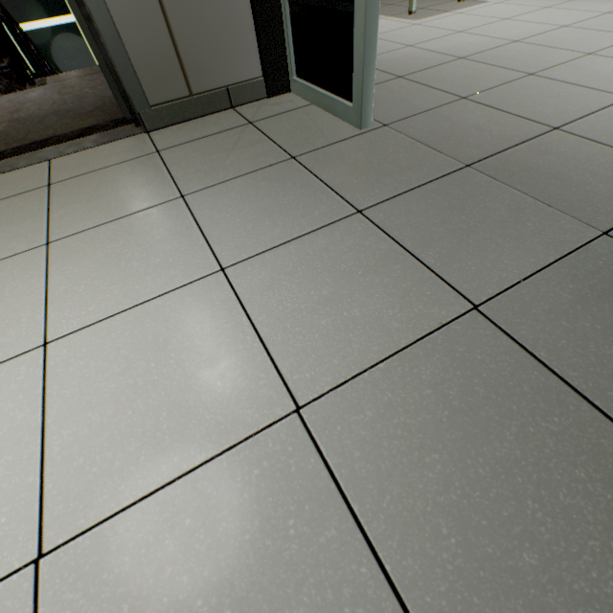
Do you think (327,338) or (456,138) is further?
(456,138)

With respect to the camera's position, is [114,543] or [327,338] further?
[327,338]

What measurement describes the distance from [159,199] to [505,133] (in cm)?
147

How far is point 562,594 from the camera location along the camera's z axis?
1.44 ft

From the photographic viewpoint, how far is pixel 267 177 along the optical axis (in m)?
1.26

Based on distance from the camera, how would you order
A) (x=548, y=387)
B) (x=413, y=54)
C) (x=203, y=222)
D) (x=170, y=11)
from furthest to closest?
(x=413, y=54)
(x=170, y=11)
(x=203, y=222)
(x=548, y=387)

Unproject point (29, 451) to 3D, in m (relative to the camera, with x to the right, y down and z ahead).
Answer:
(-0.58, 0.30, 0.64)

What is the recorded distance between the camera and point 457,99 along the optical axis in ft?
5.20

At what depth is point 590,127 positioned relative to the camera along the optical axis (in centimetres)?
127

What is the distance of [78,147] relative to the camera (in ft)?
5.39

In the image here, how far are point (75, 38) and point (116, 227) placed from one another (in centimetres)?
725

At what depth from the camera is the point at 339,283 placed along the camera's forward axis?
854 mm

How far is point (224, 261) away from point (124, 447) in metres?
0.56

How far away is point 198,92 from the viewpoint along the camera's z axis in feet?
5.54

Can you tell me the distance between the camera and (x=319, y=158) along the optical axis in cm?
132

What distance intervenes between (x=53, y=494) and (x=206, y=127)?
5.59 ft

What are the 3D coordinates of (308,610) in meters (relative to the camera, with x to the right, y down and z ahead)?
(0.00, 0.45, 0.45)

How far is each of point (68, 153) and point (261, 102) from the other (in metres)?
1.09

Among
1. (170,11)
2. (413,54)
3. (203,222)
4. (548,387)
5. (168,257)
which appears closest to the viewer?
(548,387)

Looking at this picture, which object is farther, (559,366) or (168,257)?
(168,257)

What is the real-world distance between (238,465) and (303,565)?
19 cm

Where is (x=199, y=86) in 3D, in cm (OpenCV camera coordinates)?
(-58, -120, 167)

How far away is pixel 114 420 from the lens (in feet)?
2.18
